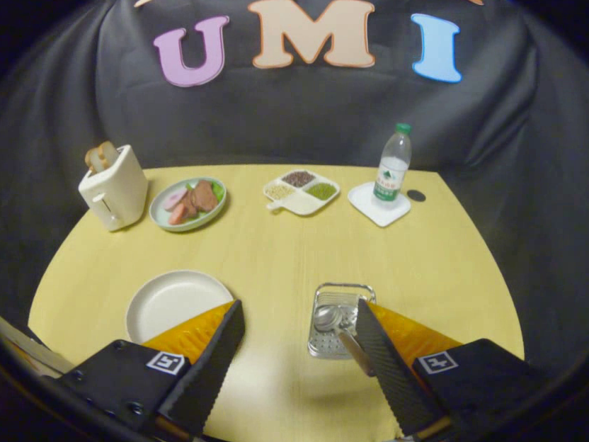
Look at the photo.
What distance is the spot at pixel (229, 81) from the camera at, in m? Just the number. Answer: 0.578
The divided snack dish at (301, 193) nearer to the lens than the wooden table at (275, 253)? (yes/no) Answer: No.
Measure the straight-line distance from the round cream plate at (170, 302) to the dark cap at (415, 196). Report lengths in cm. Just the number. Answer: 62.5
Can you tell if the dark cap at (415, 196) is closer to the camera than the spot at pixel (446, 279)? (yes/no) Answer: No.
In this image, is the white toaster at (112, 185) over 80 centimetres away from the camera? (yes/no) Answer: No.
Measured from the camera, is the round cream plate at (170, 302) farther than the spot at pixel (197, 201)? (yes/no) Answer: No.
